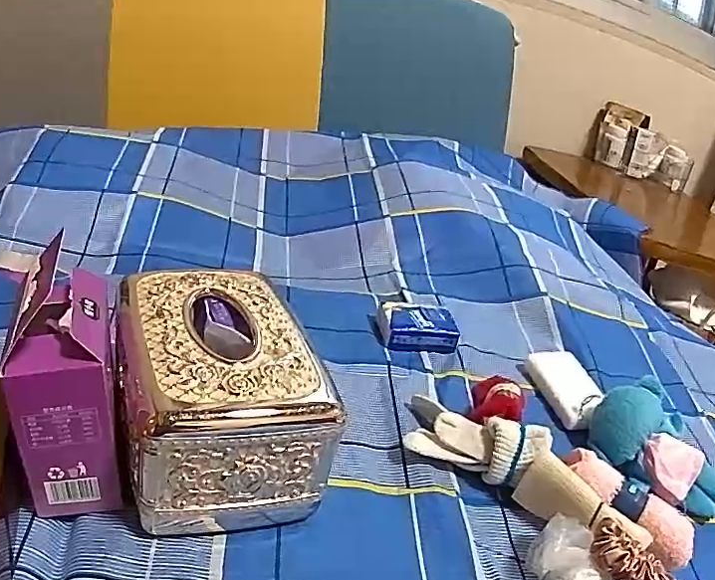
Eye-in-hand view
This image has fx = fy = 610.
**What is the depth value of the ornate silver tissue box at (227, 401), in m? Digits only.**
0.323

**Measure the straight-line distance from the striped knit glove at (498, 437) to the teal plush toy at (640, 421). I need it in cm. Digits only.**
15.6

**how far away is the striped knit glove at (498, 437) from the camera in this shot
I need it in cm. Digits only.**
44.4

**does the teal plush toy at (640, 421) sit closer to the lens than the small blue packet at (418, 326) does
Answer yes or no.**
Yes.

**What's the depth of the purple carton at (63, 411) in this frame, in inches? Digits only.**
12.2

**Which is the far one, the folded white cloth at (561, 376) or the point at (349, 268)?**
point at (349, 268)

